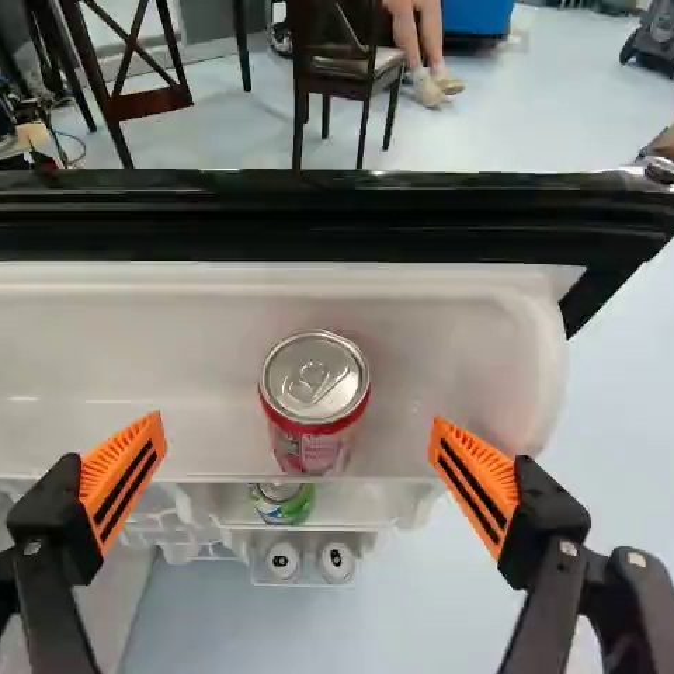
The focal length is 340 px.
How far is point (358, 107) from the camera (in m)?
2.229
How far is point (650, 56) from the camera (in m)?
2.821
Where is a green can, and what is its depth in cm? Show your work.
Pixel: (280, 504)
Edges: (253, 504), (311, 504)
Span in pixels = 311 - 253 = 58 px
Real span ≈ 5.6 cm
Distance = focal length × real span / span in pixels = 340 × 5.6 / 58 = 32.8 cm
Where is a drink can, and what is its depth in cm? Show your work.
Pixel: (313, 379)
Edges: (261, 402), (367, 402)
Span in pixels = 367 - 261 = 106 px
Real span ≈ 4.9 cm
Distance = focal length × real span / span in pixels = 340 × 4.9 / 106 = 15.7 cm
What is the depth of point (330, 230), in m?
0.139
